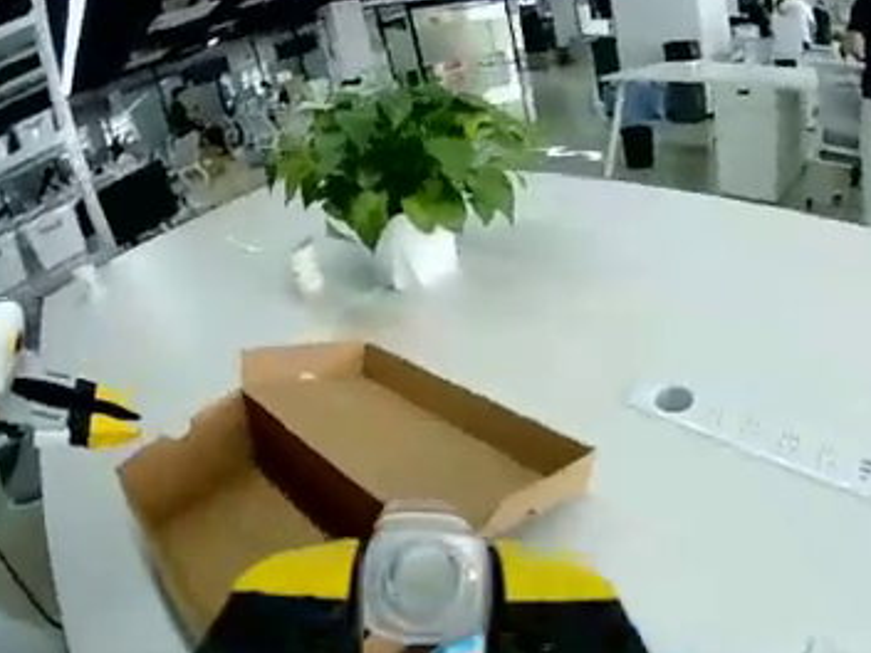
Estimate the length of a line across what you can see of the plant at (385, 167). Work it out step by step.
Real span ≈ 35.8 cm
Edge pixels: (282, 180), (527, 151)
Span in pixels = sqrt((527 - 282)^2 + (180 - 151)^2) = 247 px
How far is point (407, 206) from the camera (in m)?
0.67
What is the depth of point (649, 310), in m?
0.62
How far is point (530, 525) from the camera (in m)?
0.38
